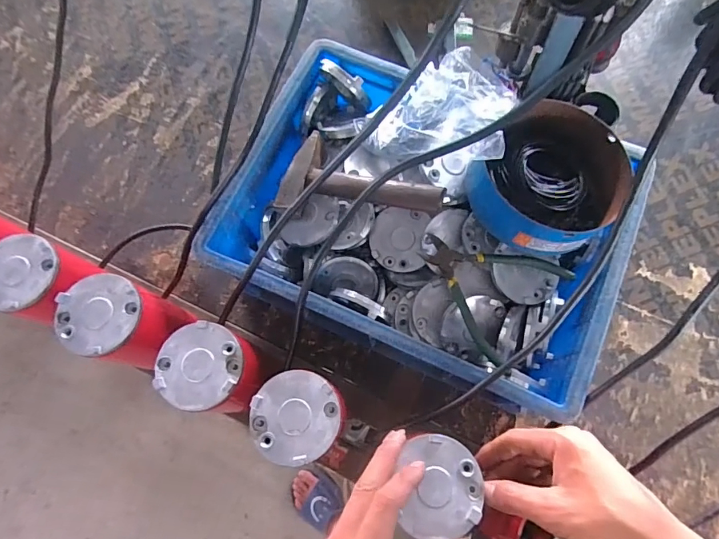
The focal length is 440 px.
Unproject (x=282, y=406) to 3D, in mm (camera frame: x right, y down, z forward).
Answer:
(-64, 116, 373)

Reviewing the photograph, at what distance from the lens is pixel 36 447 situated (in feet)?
4.227

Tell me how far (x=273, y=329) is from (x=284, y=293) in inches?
6.23

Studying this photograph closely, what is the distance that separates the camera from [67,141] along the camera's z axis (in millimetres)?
671

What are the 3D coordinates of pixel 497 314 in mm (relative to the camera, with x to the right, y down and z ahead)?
(142, 47, 450)

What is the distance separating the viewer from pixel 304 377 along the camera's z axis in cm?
37.9

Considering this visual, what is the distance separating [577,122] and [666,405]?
0.353 metres

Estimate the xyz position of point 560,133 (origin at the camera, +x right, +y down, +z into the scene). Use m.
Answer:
(0.204, -0.137, 0.440)

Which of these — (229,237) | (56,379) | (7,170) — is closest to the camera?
(229,237)

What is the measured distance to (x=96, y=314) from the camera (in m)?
0.407

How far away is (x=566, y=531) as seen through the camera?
0.292m

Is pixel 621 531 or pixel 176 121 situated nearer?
pixel 621 531

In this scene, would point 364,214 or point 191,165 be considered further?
point 191,165

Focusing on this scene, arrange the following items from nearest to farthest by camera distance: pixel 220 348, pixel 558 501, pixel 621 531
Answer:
pixel 621 531, pixel 558 501, pixel 220 348

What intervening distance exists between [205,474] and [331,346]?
3.240 feet

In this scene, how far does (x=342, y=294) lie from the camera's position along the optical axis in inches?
18.29

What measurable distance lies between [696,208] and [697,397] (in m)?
0.259

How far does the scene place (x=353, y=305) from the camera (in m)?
0.455

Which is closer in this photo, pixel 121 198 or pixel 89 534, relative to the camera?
pixel 121 198

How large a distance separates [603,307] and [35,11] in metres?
0.995

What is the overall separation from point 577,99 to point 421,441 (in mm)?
498

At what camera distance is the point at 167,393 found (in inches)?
15.03

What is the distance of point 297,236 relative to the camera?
19.02 inches
